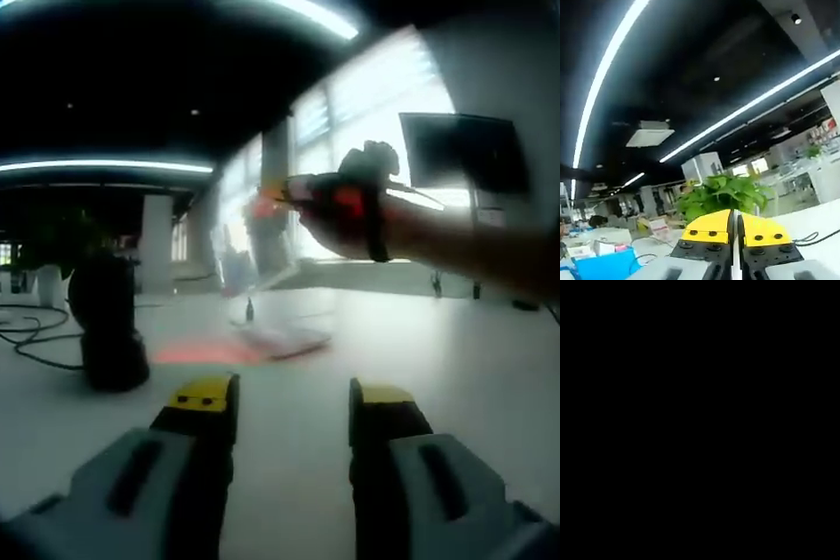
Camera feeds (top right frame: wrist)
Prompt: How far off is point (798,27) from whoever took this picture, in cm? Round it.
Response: 216 centimeters

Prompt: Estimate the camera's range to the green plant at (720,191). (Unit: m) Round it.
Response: 0.63 meters

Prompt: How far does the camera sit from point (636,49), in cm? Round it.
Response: 217 centimeters

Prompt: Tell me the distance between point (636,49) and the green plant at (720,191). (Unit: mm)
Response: 2239 millimeters

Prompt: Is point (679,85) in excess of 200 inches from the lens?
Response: no

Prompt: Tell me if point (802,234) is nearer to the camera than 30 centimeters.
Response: no

